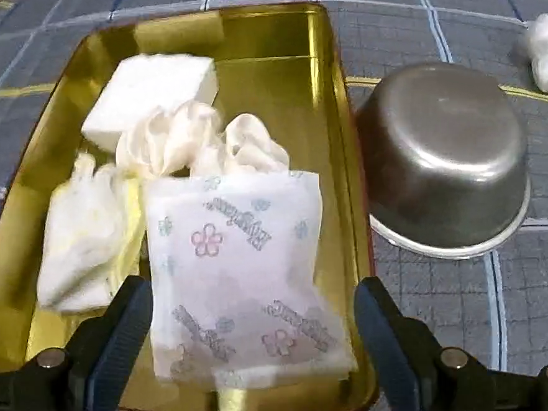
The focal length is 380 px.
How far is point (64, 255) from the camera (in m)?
0.164
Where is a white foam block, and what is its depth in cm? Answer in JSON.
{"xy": [142, 84], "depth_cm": 23.0}
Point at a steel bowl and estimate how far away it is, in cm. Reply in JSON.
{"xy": [443, 140], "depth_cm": 16.4}
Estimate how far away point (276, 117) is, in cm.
23.6
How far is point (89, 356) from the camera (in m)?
0.072
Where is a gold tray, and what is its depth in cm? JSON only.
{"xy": [274, 56], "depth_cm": 26.5}
